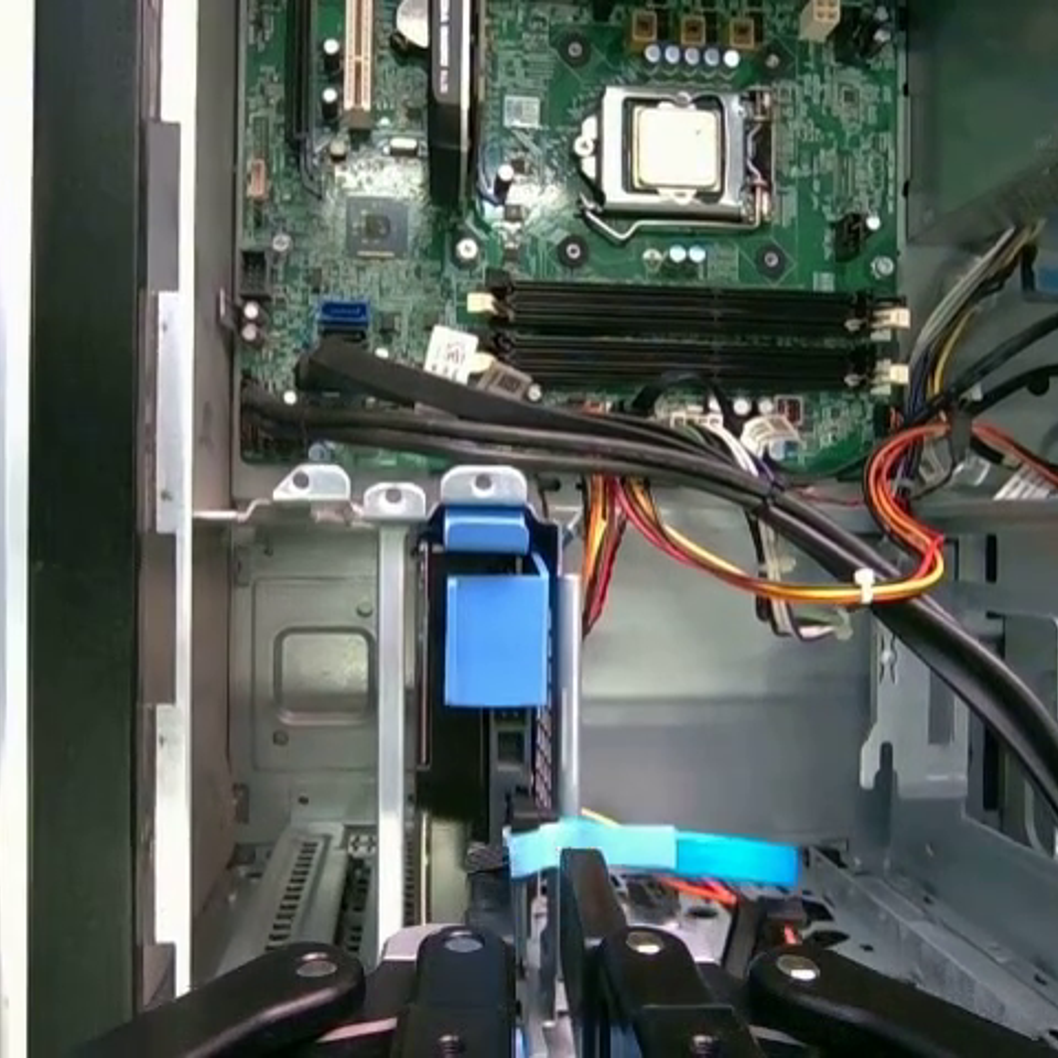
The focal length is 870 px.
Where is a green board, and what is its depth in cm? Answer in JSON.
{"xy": [834, 109], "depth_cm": 33.0}
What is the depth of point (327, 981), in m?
0.101
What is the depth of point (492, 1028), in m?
0.090
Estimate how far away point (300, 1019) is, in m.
0.096
